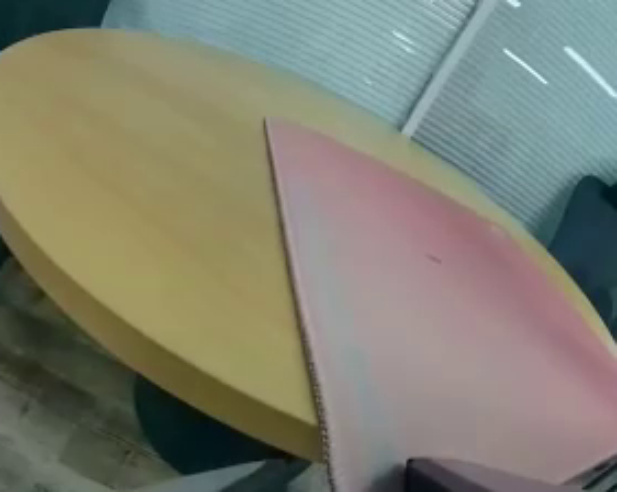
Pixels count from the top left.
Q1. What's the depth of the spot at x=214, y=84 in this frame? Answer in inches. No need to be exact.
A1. Around 16 inches.

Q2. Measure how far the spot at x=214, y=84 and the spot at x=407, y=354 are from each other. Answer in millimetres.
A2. Around 407 millimetres.

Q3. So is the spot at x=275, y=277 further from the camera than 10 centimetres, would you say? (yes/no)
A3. Yes.

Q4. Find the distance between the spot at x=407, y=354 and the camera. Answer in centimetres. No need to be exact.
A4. Around 13 centimetres.

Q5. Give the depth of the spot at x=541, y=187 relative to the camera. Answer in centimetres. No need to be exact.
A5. Around 98 centimetres.

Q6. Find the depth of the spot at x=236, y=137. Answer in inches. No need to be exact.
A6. Around 11 inches.

